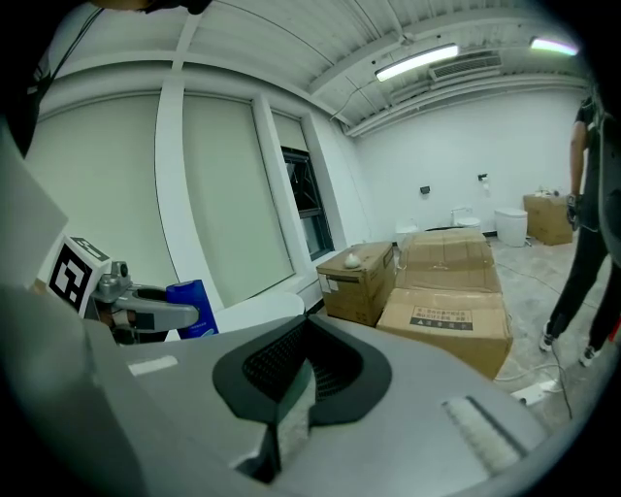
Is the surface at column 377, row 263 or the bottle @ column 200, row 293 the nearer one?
Depth-wise, of the surface at column 377, row 263 and the bottle @ column 200, row 293, the nearer is the bottle @ column 200, row 293.

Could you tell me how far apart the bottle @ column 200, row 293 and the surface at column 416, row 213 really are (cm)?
Taking depth into account, the bottle @ column 200, row 293 and the surface at column 416, row 213 are 299.0 cm apart.

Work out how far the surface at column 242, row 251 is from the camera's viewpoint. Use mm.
The range from the camera to the surface at column 242, row 251 is 1155 mm.

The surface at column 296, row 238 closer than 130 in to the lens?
yes

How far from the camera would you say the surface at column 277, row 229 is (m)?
The surface at column 277, row 229 appears at a camera distance of 1.413 m.

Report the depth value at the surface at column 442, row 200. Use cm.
The surface at column 442, row 200 has a depth from the camera of 189.9 cm.

